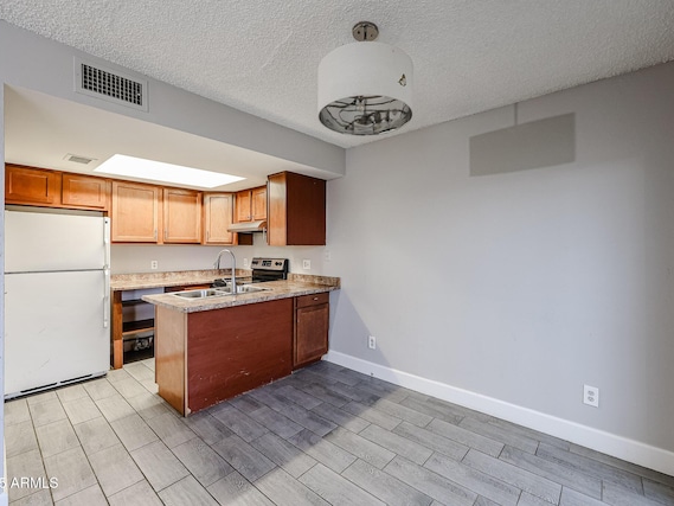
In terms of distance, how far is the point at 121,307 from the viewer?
11.5 feet

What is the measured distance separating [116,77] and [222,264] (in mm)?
3421

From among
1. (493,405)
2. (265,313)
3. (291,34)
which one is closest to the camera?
(291,34)

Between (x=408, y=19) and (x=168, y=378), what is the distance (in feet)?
9.67

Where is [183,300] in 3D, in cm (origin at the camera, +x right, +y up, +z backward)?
(-126, -39, -268)

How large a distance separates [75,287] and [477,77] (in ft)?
12.4

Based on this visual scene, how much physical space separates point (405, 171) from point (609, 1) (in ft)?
5.69

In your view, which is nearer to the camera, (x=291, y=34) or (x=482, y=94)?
(x=291, y=34)

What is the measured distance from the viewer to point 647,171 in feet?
5.96

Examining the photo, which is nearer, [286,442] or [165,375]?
[286,442]

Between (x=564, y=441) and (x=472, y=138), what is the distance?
2295 mm

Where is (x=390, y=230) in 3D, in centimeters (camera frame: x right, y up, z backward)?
(53, 22, -309)

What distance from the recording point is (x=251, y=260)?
15.6 ft

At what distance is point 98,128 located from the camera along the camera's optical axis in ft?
7.07

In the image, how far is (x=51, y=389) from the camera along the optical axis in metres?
2.97

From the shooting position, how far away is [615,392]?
1.93 meters

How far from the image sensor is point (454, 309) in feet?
8.69

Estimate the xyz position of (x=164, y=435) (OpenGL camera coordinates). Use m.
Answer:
(-1.17, -1.24, -2.23)

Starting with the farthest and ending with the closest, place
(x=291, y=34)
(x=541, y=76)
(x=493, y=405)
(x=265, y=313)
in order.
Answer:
(x=265, y=313) > (x=493, y=405) > (x=541, y=76) > (x=291, y=34)

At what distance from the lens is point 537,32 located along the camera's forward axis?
5.11 ft

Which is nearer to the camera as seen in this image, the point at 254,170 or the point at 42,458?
the point at 42,458

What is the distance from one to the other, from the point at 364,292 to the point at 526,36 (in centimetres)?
240

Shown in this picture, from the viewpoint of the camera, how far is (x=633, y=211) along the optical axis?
187 cm
